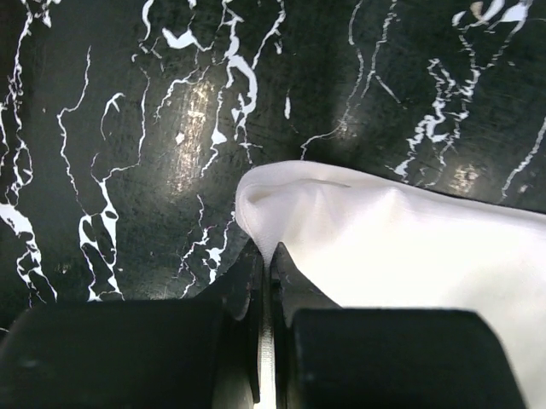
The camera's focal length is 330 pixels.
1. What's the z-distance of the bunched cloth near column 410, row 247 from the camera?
Around 180 millimeters.
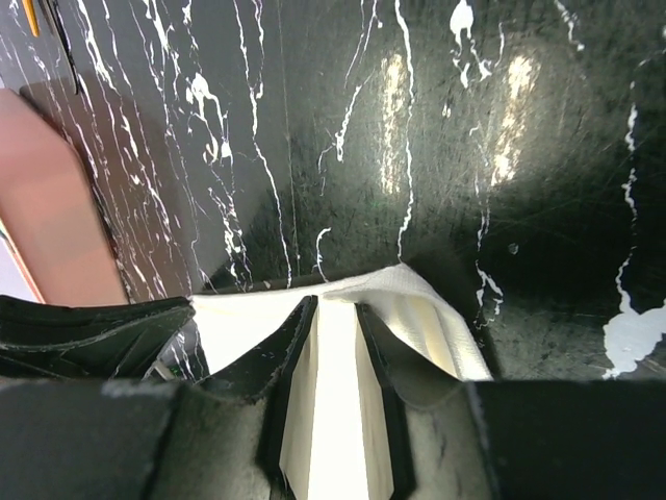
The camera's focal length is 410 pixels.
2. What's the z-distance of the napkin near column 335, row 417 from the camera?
Around 210 millimeters.
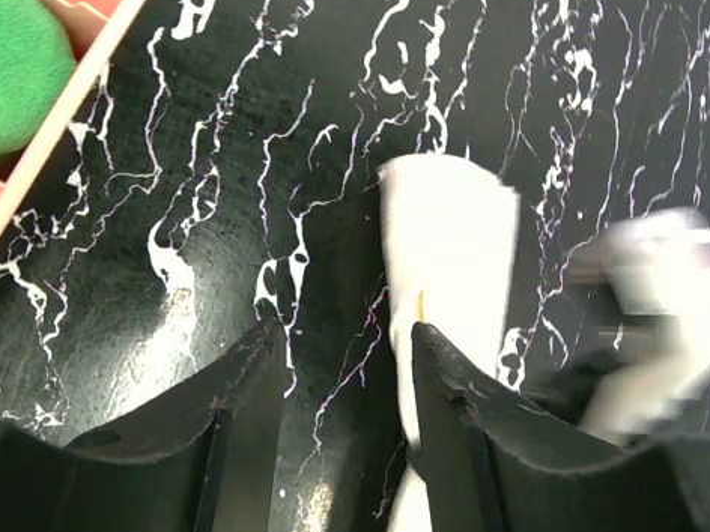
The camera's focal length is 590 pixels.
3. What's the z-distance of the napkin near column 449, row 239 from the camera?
Around 293 millimeters.
